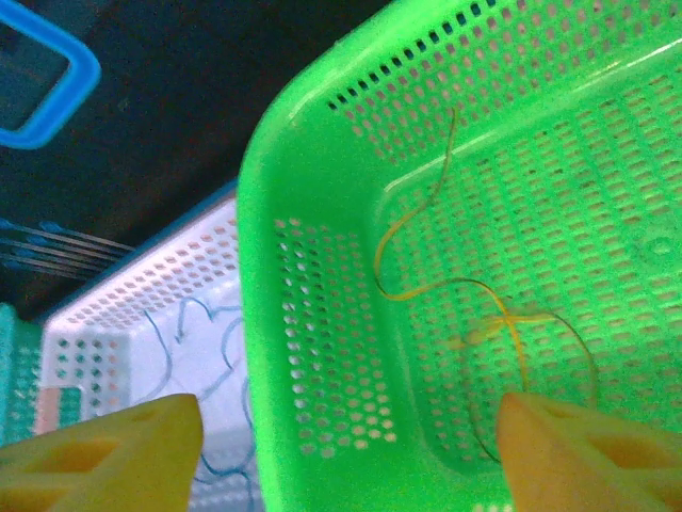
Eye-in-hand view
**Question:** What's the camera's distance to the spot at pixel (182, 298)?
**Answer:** The spot at pixel (182, 298) is at a depth of 39.7 centimeters.

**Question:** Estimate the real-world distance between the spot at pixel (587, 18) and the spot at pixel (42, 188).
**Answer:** From the spot at pixel (587, 18) to the spot at pixel (42, 188) it is 45.1 centimeters.

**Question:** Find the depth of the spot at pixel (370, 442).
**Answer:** The distance between the camera and the spot at pixel (370, 442) comes out to 23.0 centimeters.

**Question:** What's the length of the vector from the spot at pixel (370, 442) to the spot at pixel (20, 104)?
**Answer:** A string stretched from the spot at pixel (370, 442) to the spot at pixel (20, 104) would measure 34.2 centimeters.

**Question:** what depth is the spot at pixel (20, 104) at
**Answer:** Seen from the camera, the spot at pixel (20, 104) lies at a depth of 30.6 centimeters.

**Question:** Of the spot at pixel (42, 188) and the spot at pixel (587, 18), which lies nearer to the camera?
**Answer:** Between the spot at pixel (587, 18) and the spot at pixel (42, 188), the nearer to the camera turns out to be the spot at pixel (587, 18).

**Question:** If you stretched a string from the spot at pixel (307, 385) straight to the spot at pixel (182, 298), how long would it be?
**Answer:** As the crow flies, the spot at pixel (307, 385) to the spot at pixel (182, 298) is 22.6 centimeters.

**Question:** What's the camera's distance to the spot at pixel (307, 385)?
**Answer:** The spot at pixel (307, 385) sits 21.7 centimeters from the camera.

